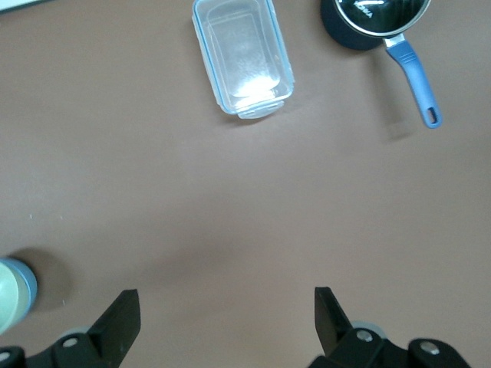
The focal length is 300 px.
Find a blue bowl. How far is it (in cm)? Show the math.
Position in the image: (31, 286)
Opposite edges: (18, 260), (18, 322)
Span in the image = 322 - 260 = 62 px
True span ≈ 11.2 cm
Depth = focal length · true span / span in the image = 300 · 11.2 / 62 = 54.2 cm
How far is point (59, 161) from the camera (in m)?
0.576
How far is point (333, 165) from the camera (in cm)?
59.8
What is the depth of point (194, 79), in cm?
57.0
